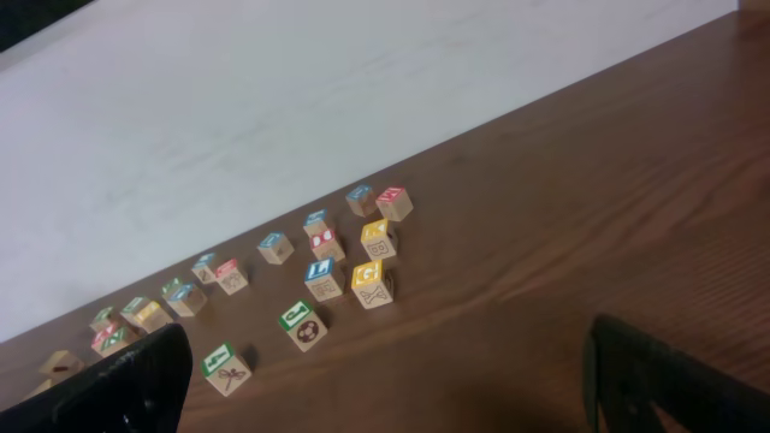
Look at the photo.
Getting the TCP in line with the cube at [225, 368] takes 14 cm to the left and 20 cm down.
